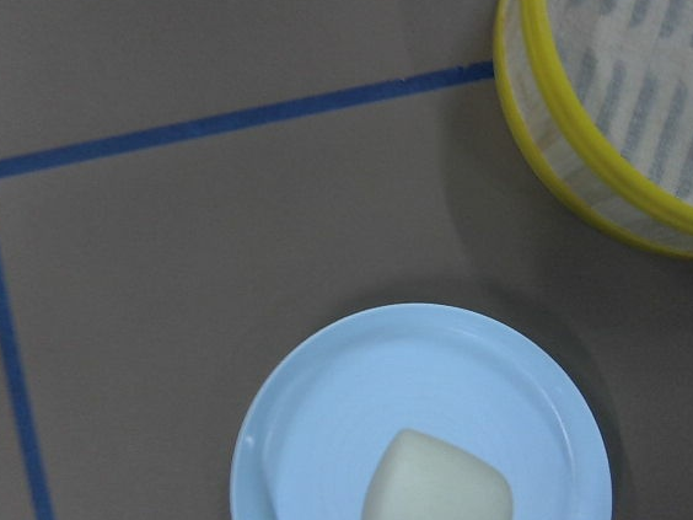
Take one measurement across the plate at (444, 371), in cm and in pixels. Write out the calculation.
Actual span ≈ 17.9 cm
Edge pixels: (238, 437), (600, 437)
Span in pixels = 600 - 238 = 362 px
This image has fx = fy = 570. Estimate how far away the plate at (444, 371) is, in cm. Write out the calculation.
Depth = focal length * actual span / span in pixels = 570 * 17.9 / 362 = 28.2 cm
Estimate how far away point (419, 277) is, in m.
0.303
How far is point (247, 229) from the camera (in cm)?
30.5
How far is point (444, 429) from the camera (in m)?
0.295
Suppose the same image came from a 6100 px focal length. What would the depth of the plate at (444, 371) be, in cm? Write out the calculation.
Depth = focal length * actual span / span in pixels = 6100 * 17.9 / 362 = 301.6 cm
